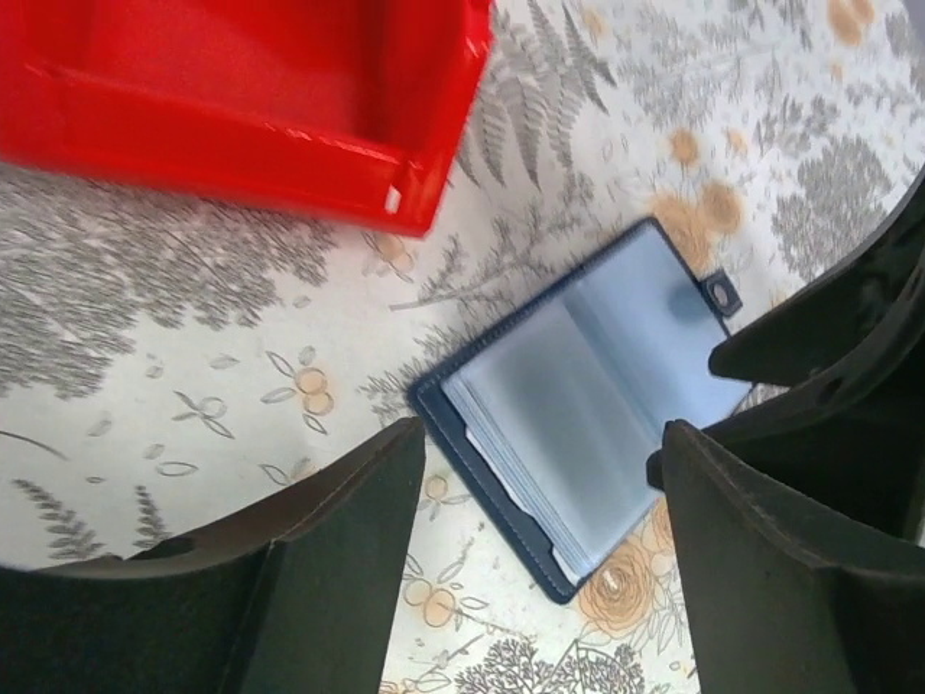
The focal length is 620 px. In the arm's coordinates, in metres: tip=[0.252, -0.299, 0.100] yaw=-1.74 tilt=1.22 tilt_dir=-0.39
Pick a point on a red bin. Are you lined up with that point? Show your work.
Red bin: pixel (318, 65)
Going straight down, the gripper lands at: (416, 467)
Gap right in the picture ≈ -0.052 m
Gap up in the picture ≈ 0.150 m
Picture right, in the arm's axes = (cos(yaw), sin(yaw)) = (cos(-1.74), sin(-1.74)) = (-0.168, -0.986)
Picture up, in the arm's axes = (-sin(yaw), cos(yaw)) = (0.986, -0.168)
Move = gap right × picture right + gap up × picture up = -0.052 × (-0.168, -0.986) + 0.150 × (0.986, -0.168) = (0.157, 0.026) m
New position = tip + move = (0.252, -0.299) + (0.157, 0.026) = (0.409, -0.273) m
Length of the move = √(0.157² + 0.026²) = 0.159 m
Lined up (within 0.02 m)? 0.159 ≥ 0.02, so no
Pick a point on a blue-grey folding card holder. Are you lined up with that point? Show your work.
Blue-grey folding card holder: pixel (548, 404)
Going straight down, the gripper lands at: (416, 467)
Gap right in the picture ≈ 0.048 m
Gap up in the picture ≈ 0.026 m
Picture right, in the arm's axes = (cos(yaw), sin(yaw)) = (cos(-1.74), sin(-1.74)) = (-0.168, -0.986)
Picture up, in the arm's axes = (-sin(yaw), cos(yaw)) = (0.986, -0.168)
Move = gap right × picture right + gap up × picture up = 0.048 × (-0.168, -0.986) + 0.026 × (0.986, -0.168) = (0.018, -0.052) m
New position = tip + move = (0.252, -0.299) + (0.018, -0.052) = (0.270, -0.351) m
Length of the move = √(0.018² + (-0.052)²) = 0.055 m
Lined up (within 0.02 m)? 0.055 ≥ 0.02, so no
